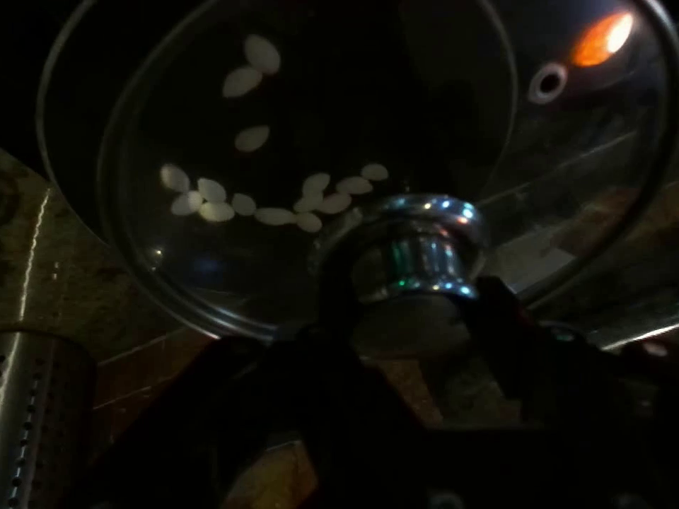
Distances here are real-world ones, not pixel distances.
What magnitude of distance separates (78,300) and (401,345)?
1.252 feet

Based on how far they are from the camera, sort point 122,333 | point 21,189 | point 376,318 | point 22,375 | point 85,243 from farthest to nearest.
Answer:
point 122,333
point 22,375
point 85,243
point 21,189
point 376,318

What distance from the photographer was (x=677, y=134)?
20.2 cm

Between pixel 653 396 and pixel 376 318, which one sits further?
pixel 376 318

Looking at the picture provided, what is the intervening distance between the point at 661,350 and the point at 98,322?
1.548ft

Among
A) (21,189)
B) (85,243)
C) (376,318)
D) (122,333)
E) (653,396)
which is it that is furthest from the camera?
(122,333)

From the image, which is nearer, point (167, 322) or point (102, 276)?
point (102, 276)

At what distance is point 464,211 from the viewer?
155 millimetres

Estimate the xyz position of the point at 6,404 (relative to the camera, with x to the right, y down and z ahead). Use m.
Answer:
(-0.283, 0.128, 0.426)

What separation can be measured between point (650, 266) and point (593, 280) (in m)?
0.035

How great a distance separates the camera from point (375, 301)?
147 mm

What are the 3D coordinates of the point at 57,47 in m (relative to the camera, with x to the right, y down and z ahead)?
(-0.094, -0.069, 0.168)

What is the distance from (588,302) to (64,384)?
44.9 cm

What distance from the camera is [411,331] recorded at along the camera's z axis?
159 millimetres

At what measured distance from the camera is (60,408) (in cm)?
45.9

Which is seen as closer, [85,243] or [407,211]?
[407,211]

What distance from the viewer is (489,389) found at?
33.8 cm

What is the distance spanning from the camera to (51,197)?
0.350 m

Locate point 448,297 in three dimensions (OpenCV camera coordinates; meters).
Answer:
(0.030, 0.012, 0.147)

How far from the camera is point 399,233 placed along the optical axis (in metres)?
0.154

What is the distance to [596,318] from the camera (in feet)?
1.129

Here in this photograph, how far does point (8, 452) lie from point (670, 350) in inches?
18.37
